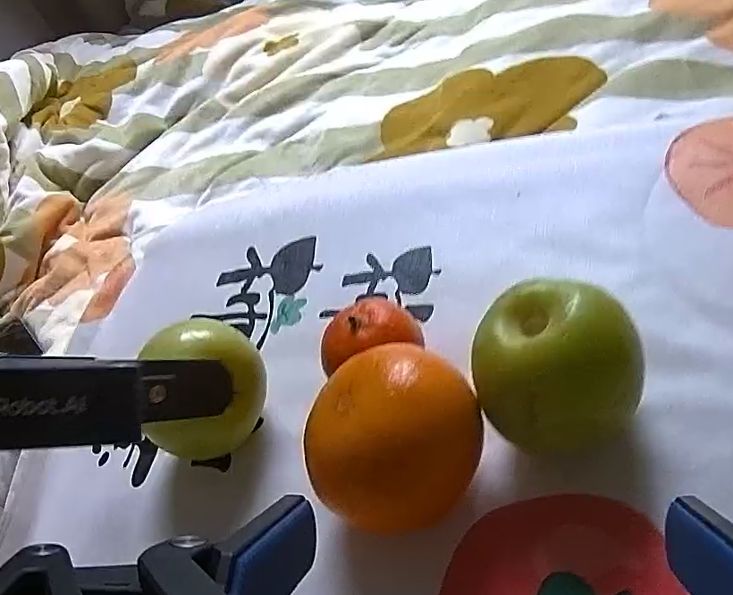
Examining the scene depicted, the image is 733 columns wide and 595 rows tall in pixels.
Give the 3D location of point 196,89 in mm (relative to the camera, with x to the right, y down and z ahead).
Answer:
(-284, -336, 1027)

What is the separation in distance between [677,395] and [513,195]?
0.13 metres

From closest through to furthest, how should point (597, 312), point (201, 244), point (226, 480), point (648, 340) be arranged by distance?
1. point (597, 312)
2. point (648, 340)
3. point (226, 480)
4. point (201, 244)

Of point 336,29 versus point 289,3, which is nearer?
point 336,29

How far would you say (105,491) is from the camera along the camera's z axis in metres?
0.28

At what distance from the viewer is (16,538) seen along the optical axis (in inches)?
10.77

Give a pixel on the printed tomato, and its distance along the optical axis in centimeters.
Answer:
(557, 594), 17.3 centimeters

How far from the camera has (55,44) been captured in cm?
132.5

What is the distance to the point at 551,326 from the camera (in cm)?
18.1

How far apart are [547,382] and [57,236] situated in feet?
3.05

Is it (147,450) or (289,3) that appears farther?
(289,3)

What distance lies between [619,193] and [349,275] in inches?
4.90

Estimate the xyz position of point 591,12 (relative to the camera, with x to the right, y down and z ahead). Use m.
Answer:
(0.264, -0.359, 0.741)

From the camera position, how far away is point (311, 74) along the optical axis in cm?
91.8

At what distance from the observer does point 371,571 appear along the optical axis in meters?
0.20

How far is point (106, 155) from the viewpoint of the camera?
1003mm

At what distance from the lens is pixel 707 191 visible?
0.25 metres

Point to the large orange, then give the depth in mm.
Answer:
[392, 437], 186 mm

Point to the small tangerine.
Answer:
[371, 335]

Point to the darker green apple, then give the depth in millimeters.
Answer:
(557, 363), 177 millimeters
